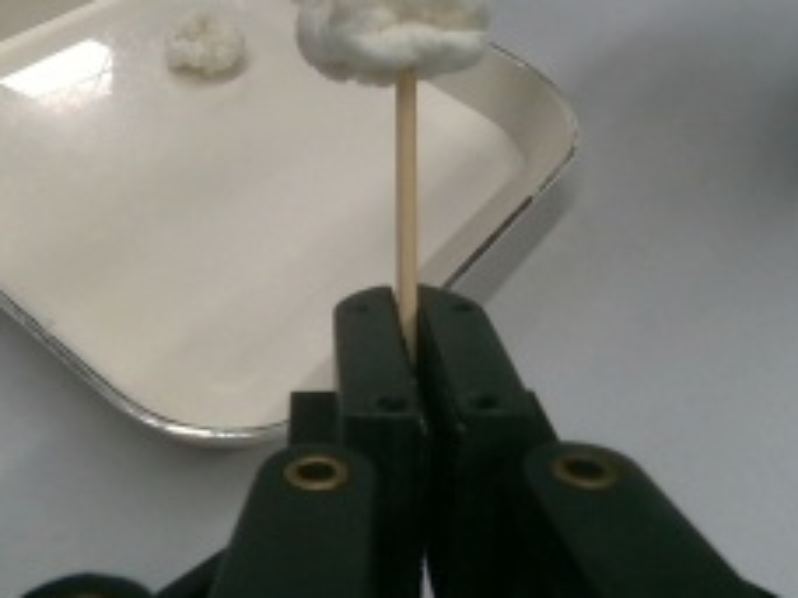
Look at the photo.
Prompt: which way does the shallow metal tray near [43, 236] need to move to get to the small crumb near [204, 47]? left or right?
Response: Right

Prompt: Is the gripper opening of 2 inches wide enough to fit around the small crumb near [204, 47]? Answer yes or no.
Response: Yes

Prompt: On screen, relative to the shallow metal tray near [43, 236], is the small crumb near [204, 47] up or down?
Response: Up

